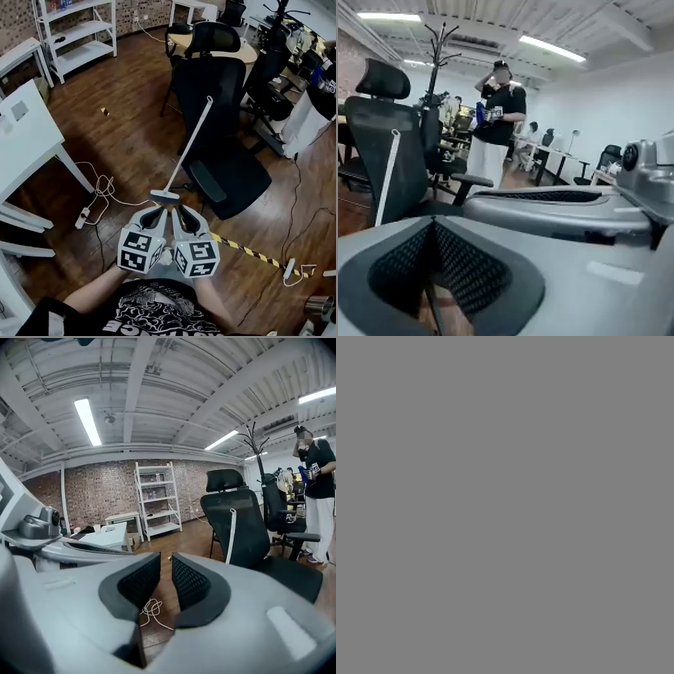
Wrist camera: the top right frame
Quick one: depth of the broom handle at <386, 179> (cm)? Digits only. 52.4
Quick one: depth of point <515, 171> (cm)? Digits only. 421.6
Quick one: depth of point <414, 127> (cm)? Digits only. 81.9
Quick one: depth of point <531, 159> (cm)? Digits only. 454.8
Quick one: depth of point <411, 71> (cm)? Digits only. 420.6
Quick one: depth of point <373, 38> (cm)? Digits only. 256.5
